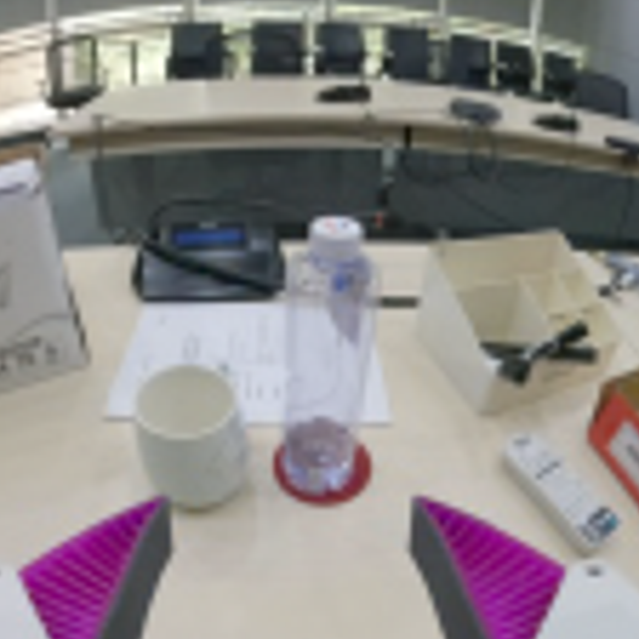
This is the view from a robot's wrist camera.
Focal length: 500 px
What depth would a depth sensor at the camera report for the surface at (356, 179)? approx. 2.07 m
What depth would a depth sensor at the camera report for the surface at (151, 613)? approx. 0.31 m
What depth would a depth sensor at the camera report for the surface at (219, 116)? approx. 1.61 m
